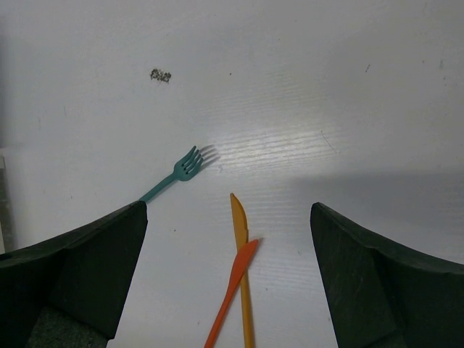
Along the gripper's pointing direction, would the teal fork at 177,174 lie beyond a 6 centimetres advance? yes
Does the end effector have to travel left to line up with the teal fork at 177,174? yes
